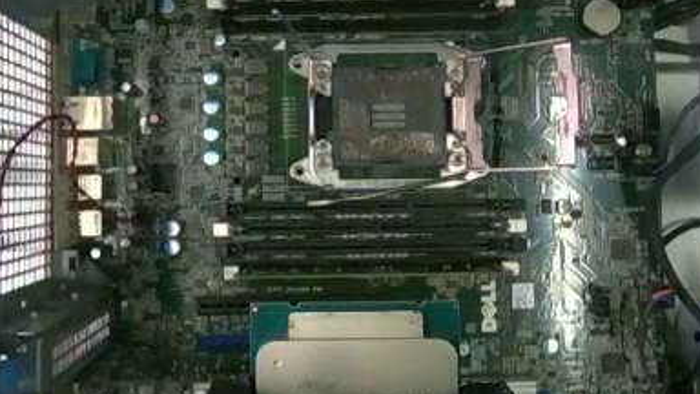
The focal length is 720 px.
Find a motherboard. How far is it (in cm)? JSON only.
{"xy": [412, 126], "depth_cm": 37.7}
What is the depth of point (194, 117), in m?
0.38
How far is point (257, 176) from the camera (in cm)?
37.5
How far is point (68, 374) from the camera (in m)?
0.29
